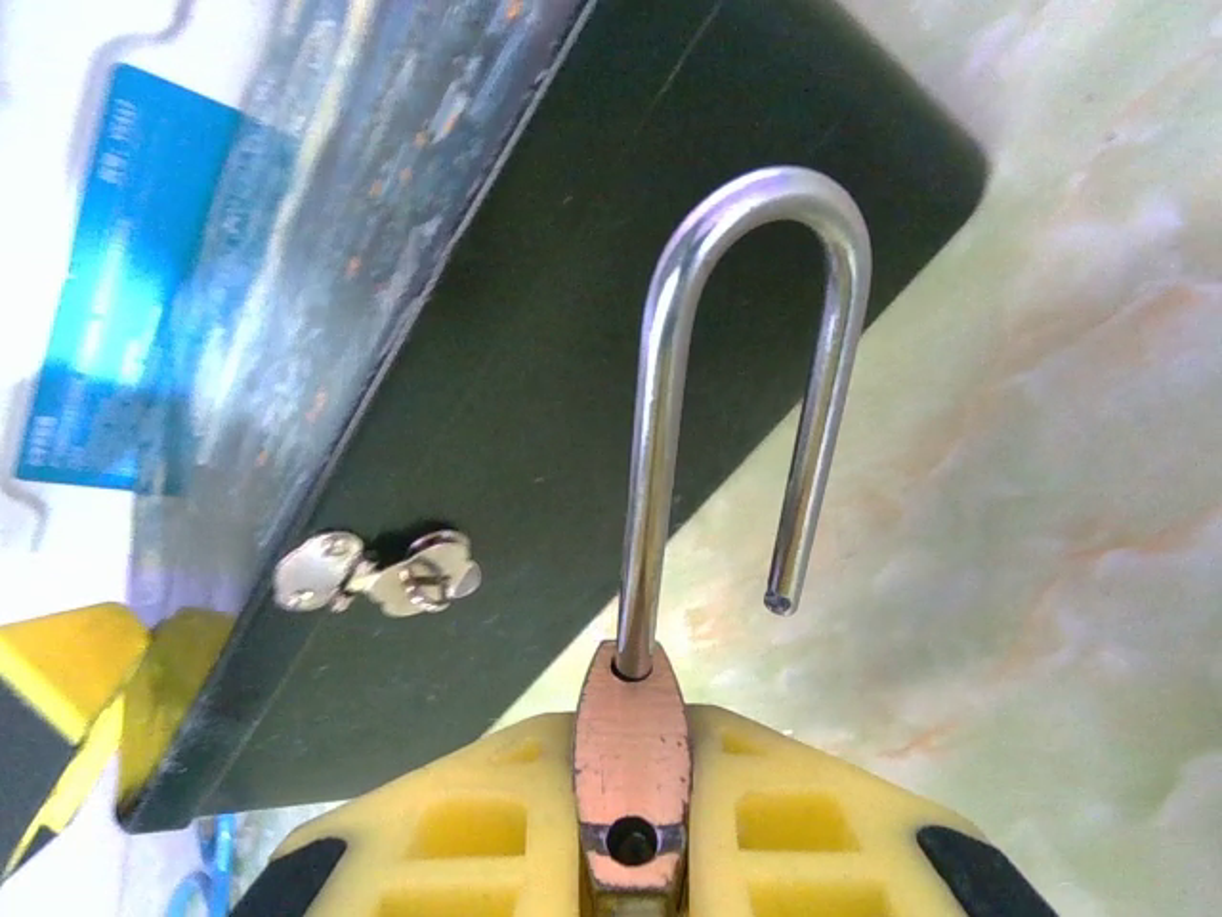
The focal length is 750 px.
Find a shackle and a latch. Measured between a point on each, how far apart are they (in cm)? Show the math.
Shackle: at (650, 440), depth ~ 7.5 cm
Latch: at (377, 572), depth ~ 13.9 cm
Offset in the image plane ~ 5.3 cm
Depth offset = 13.9 - 7.5 = 6.4 cm
Distance = sqrt(offset in the image plane**2 + depth offset**2) = sqrt(5.3**2 + 6.4**2) = 8.3 cm
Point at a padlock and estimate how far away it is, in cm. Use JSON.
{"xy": [631, 765], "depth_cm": 7.5}
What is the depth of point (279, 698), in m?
0.16
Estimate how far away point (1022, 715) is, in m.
0.11
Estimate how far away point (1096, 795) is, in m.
0.10
